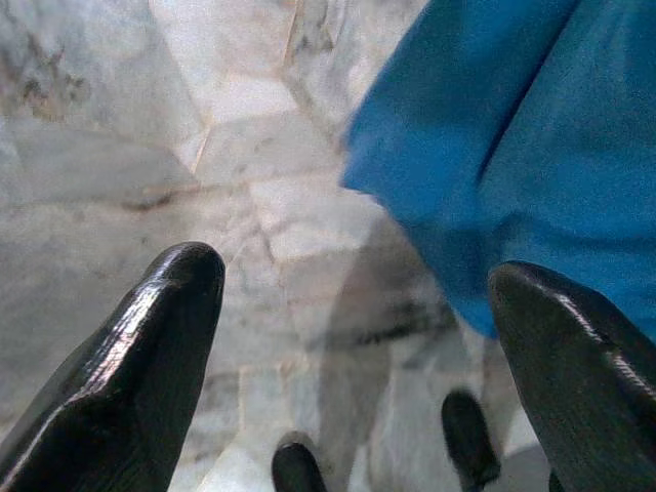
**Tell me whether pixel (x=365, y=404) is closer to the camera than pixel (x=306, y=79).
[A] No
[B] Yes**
[B] Yes

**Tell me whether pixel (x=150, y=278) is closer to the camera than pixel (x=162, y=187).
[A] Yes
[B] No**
[A] Yes

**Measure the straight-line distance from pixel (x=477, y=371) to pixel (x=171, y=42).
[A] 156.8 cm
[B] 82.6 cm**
[B] 82.6 cm

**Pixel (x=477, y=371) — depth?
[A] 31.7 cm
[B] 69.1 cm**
[B] 69.1 cm

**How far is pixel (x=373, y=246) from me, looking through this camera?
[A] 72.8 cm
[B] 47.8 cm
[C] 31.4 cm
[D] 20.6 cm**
[A] 72.8 cm

